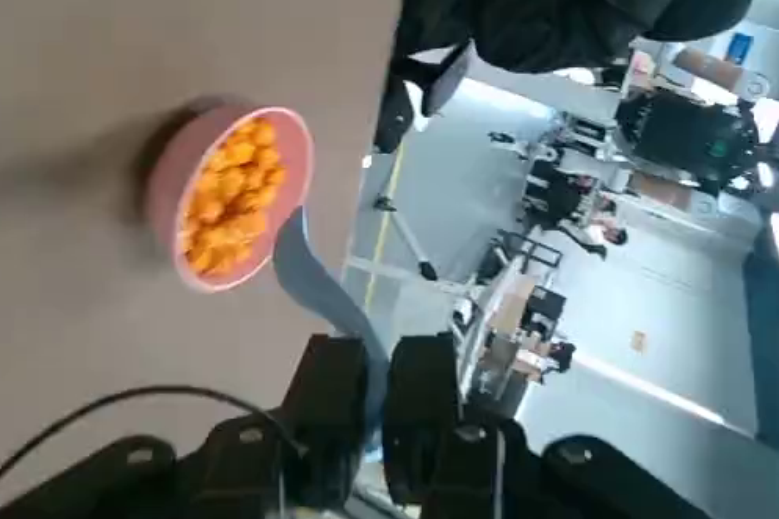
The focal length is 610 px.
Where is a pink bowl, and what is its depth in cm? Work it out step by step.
Position in the image: (228, 195)
Opposite edges: (177, 269), (271, 107)
Apparent size = sqrt((271 - 177)^2 + (269 - 107)^2) = 187 px
True size ≈ 12.4 cm
Distance = focal length * true size / apparent size = 610 * 12.4 / 187 = 40.4 cm
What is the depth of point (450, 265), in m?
5.052
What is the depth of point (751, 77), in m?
1.971
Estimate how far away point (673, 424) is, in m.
5.852
